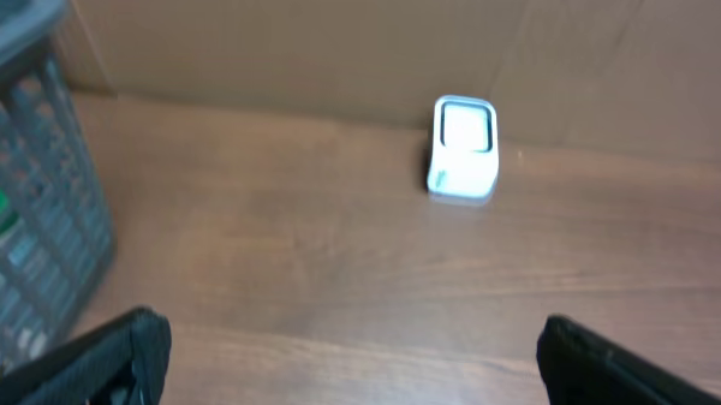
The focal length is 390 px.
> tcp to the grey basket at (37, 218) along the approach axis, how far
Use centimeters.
18.9
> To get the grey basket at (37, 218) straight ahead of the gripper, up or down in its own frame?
down
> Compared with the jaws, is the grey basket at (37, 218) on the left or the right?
left
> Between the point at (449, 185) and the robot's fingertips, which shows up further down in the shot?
the robot's fingertips
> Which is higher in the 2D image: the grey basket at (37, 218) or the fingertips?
the grey basket at (37, 218)
